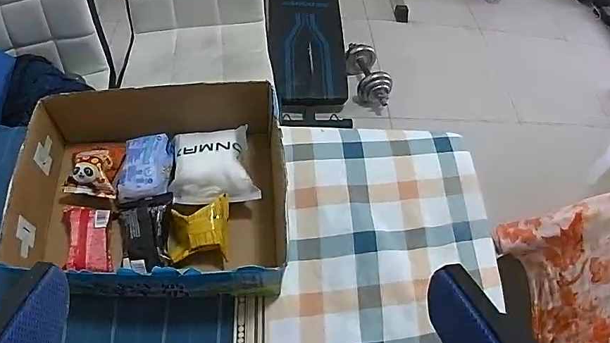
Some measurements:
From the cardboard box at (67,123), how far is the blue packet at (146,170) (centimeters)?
16.1 centimeters or so.
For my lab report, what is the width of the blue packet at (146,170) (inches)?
Maybe 2.7 inches.
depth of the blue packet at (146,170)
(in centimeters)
About 54.8 centimeters from the camera.
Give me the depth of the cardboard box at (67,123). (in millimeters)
605 millimeters.
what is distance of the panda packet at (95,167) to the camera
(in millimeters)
Roughly 558 millimeters from the viewpoint.
